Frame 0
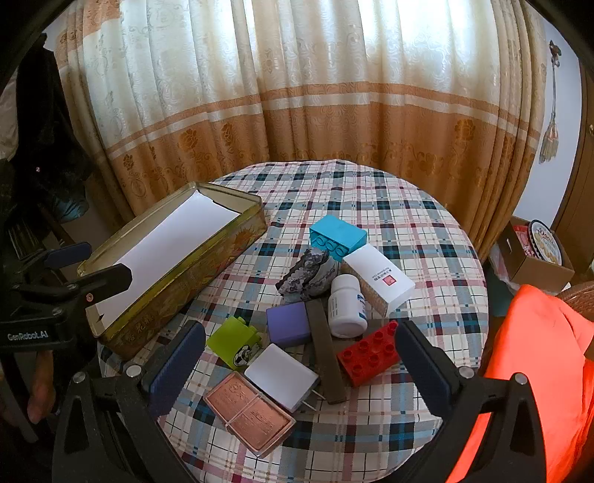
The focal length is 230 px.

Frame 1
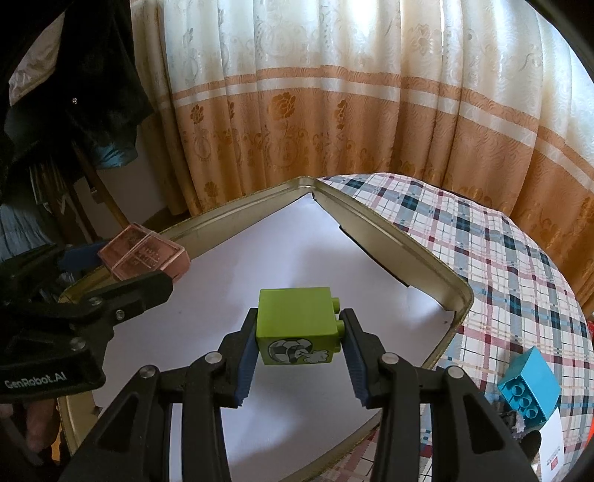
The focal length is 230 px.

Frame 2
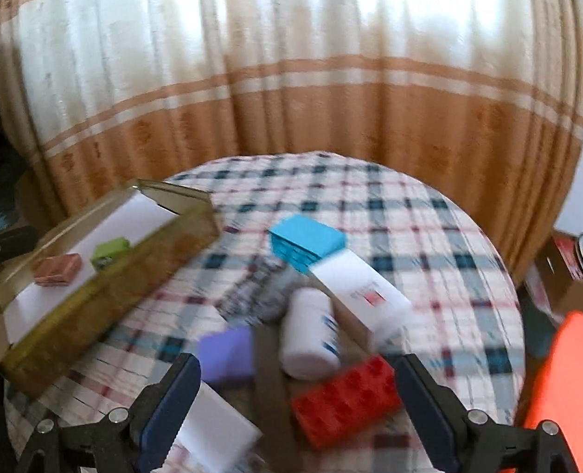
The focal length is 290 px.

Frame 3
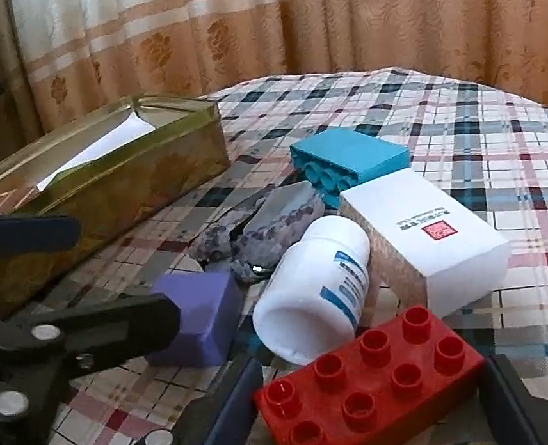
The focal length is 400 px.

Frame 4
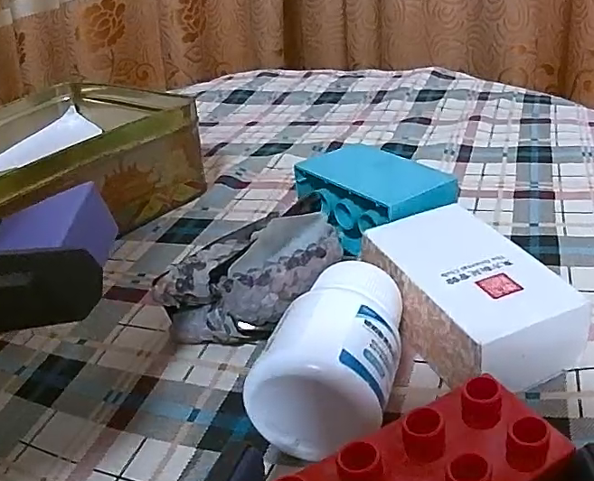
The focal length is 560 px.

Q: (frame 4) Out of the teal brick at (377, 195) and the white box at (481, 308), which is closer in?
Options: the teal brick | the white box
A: the white box
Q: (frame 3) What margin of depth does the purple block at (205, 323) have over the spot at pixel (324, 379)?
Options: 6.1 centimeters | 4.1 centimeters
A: 4.1 centimeters
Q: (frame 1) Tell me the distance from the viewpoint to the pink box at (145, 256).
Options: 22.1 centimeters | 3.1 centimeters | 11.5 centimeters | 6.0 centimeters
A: 11.5 centimeters
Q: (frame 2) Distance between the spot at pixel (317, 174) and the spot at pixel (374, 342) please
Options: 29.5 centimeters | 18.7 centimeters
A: 29.5 centimeters
